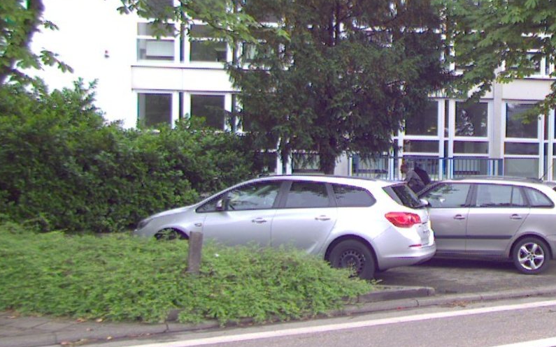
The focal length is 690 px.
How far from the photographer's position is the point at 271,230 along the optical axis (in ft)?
32.1

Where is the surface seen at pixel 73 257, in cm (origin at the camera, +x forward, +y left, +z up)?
(840, 227, -93)

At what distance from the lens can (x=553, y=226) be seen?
33.9ft

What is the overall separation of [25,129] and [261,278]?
24.4 feet

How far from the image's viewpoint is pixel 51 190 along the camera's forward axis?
1395cm

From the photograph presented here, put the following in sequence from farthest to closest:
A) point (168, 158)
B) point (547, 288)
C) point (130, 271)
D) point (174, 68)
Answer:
point (174, 68), point (168, 158), point (547, 288), point (130, 271)

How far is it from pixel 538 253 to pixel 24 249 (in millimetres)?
7254

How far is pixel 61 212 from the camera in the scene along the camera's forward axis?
45.8 feet

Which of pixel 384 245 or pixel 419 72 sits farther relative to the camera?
pixel 419 72

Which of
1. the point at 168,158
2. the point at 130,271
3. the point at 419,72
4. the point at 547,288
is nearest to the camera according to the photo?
the point at 130,271

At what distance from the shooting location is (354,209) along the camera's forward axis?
9.45m

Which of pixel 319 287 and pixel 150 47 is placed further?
pixel 150 47

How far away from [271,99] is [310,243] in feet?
19.4

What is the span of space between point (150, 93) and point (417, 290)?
20.6 m

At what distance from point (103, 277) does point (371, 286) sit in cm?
302

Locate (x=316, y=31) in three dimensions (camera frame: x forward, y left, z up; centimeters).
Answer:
(1786, -103, 354)

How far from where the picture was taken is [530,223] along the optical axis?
10476 millimetres

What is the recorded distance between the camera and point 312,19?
15.5 m

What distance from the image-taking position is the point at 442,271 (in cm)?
1030

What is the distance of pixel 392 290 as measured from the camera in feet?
27.8

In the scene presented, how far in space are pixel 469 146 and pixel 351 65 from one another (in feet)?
41.1

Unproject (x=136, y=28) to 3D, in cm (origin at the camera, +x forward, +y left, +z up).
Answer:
(2587, 489, 498)

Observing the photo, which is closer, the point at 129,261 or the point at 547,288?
the point at 129,261
